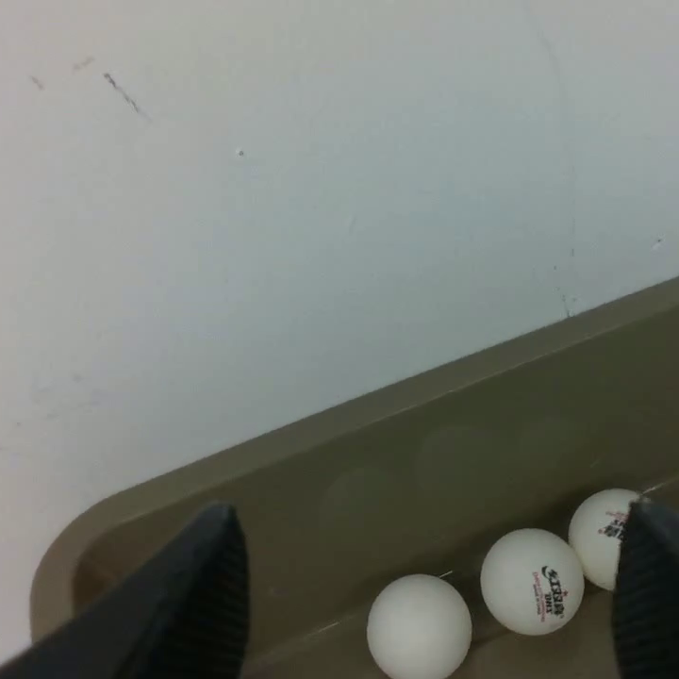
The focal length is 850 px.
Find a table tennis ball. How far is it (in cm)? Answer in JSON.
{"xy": [533, 583], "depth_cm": 31.0}
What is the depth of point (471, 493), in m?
0.330
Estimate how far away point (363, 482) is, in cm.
30.6
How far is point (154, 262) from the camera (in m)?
0.242
